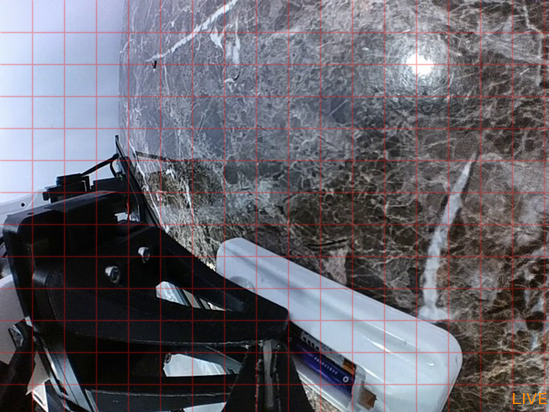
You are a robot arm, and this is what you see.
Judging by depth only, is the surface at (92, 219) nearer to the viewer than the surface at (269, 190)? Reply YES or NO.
YES.
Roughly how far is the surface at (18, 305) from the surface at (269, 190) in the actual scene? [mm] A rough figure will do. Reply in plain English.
Roughly 123mm.
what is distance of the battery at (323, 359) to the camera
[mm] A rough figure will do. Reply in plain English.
About 94mm.
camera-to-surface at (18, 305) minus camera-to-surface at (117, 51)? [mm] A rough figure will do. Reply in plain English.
Depth difference is -402mm.
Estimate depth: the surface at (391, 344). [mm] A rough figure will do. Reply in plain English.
Roughly 71mm from the viewpoint.
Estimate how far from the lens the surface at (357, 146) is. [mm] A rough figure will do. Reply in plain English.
About 91mm from the camera.
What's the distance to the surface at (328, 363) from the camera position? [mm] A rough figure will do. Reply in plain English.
The camera is 92mm from the surface at (328, 363).
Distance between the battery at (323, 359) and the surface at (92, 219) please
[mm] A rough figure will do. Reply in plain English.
Somewhere around 106mm.
